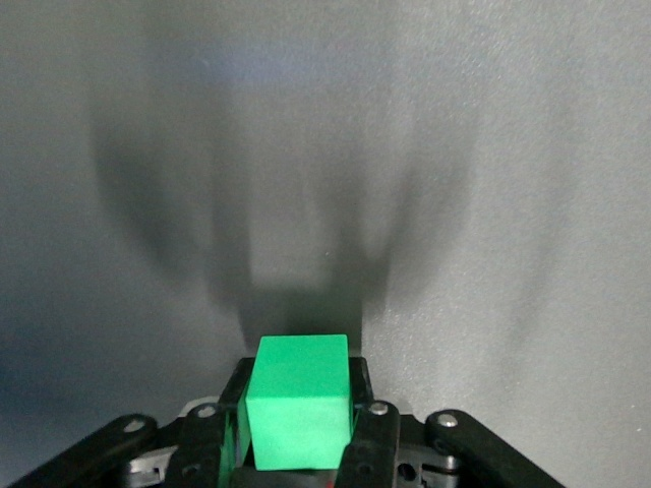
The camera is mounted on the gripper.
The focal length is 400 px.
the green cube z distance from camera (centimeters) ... 13
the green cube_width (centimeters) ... 3
